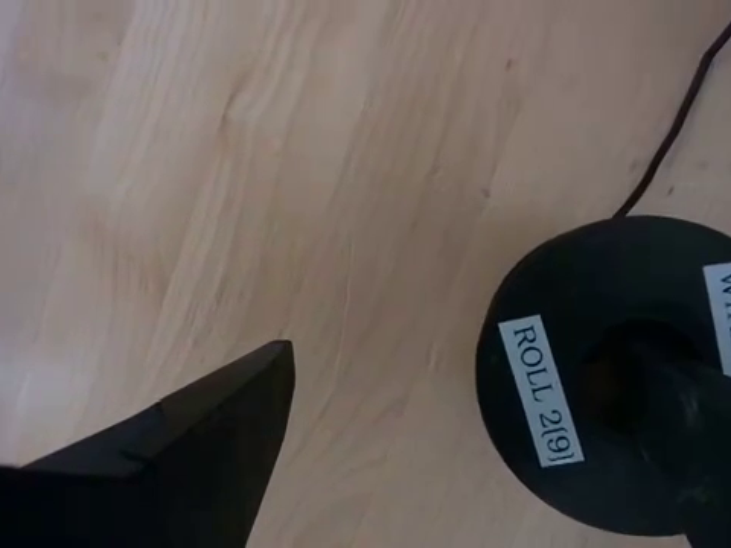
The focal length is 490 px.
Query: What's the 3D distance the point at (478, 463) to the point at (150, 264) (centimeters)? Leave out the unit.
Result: 12.1
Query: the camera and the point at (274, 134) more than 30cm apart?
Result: No
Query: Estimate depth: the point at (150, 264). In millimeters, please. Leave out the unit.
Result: 167
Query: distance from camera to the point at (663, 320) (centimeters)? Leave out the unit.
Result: 9.4
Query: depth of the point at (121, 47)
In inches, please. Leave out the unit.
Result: 6.6
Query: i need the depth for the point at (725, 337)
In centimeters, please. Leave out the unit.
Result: 9.1
